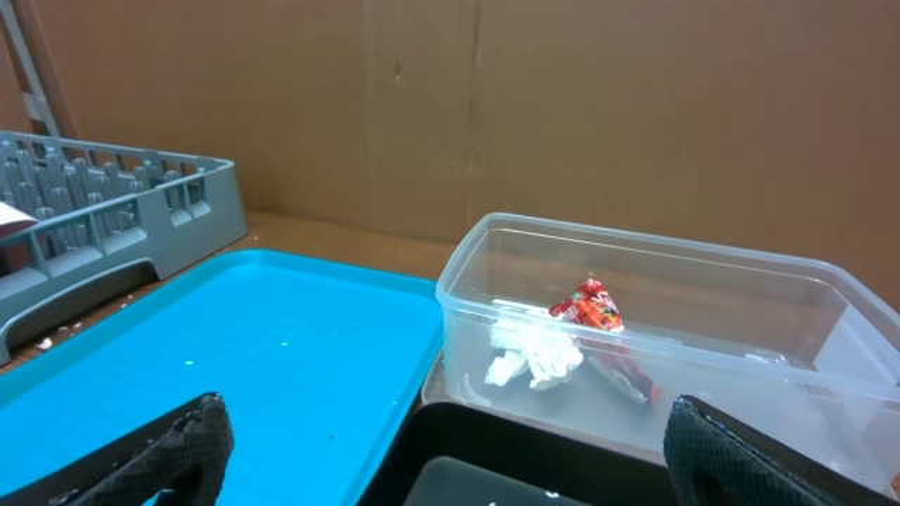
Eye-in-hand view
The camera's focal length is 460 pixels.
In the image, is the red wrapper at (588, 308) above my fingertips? Yes.
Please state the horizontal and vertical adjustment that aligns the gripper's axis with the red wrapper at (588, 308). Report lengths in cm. Go 13.0 centimeters right and 15.2 centimeters down.
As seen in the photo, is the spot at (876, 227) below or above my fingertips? The spot at (876, 227) appears above the fingertips in the photo.
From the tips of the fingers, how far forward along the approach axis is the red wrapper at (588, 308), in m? Looks like 0.291 meters.
